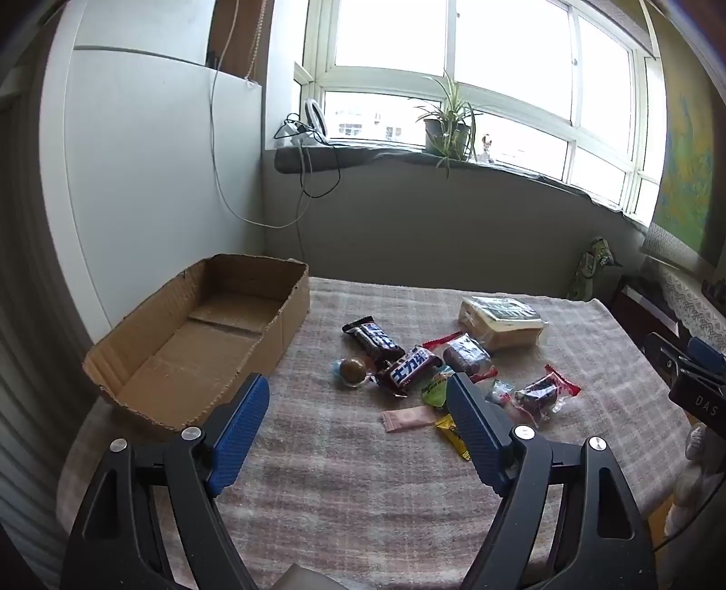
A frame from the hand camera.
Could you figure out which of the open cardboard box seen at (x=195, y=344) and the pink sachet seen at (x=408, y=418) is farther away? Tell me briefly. Farther: the open cardboard box
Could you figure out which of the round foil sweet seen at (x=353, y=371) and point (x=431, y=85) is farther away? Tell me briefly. Farther: point (x=431, y=85)
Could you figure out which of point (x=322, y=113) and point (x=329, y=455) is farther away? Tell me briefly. Farther: point (x=322, y=113)
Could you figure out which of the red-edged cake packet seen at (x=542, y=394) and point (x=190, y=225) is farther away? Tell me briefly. Farther: point (x=190, y=225)
